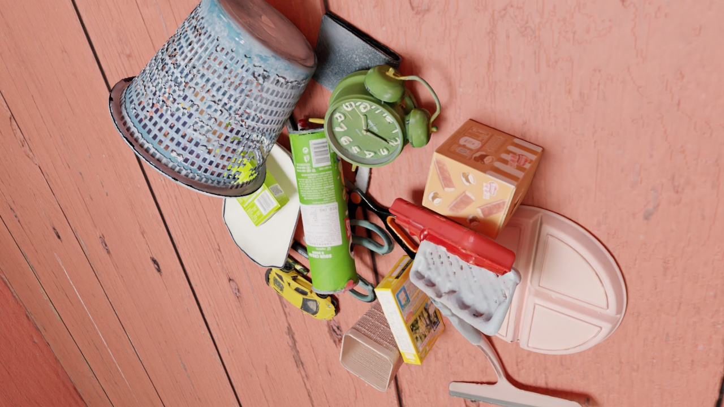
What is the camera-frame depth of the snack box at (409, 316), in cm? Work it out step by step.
Edge pixels: (393, 266), (428, 352)
Real size parallel to the image plane ~ 13.9 cm
Size in the image = sqrt((428 - 393)**2 + (352 - 266)**2) = 93 px
Focal length ~ 520 px
Distance = focal length * real size / size in the image = 520 * 13.9 / 93 = 77.7 cm
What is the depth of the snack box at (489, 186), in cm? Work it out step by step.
Edge pixels: (500, 130), (457, 222)
Real size parallel to the image plane ~ 11.5 cm
Size in the image = sqrt((500 - 457)**2 + (222 - 130)**2) = 102 px
Distance = focal length * real size / size in the image = 520 * 11.5 / 102 = 58.6 cm
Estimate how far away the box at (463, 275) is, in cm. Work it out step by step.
Edge pixels: (390, 211), (520, 277)
Real size parallel to the image plane ~ 17.6 cm
Size in the image = sqrt((520 - 390)**2 + (277 - 211)**2) = 146 px
Distance = focal length * real size / size in the image = 520 * 17.6 / 146 = 62.7 cm
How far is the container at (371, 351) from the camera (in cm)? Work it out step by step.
Edge pixels: (380, 303), (341, 363)
Real size parallel to the image plane ~ 11.6 cm
Size in the image = sqrt((380 - 341)**2 + (363 - 303)**2) = 72 px
Distance = focal length * real size / size in the image = 520 * 11.6 / 72 = 83.8 cm
